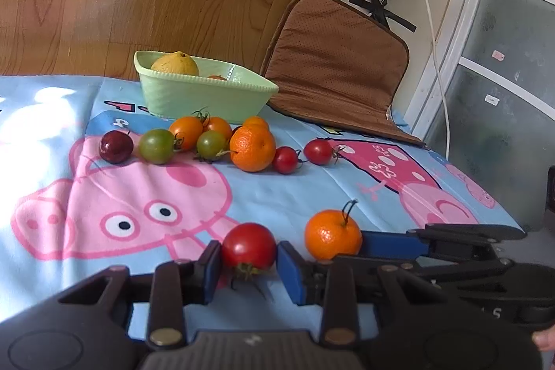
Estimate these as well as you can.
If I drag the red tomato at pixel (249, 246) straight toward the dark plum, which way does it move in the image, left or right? left
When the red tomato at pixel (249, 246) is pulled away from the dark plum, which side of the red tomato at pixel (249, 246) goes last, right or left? left
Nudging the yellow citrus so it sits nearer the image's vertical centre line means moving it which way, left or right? right
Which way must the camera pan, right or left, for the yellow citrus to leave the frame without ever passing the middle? right
